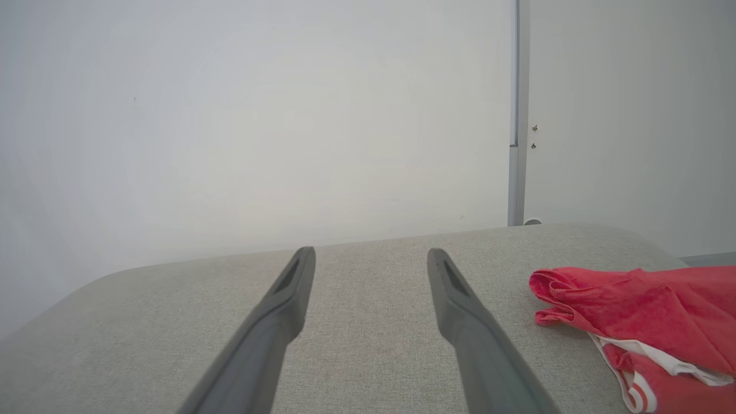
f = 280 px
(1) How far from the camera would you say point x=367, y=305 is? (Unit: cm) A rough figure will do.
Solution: That's 34 cm.
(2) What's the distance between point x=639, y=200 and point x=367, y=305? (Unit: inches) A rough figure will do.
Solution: It's about 28 in.
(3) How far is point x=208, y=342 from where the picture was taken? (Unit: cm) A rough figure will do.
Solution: Approximately 33 cm.
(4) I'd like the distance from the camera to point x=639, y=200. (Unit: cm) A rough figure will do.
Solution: Point x=639, y=200 sits about 64 cm away.
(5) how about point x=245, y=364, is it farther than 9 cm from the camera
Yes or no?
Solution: no
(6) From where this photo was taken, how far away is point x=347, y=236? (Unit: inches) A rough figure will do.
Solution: Somewhere near 27 in.
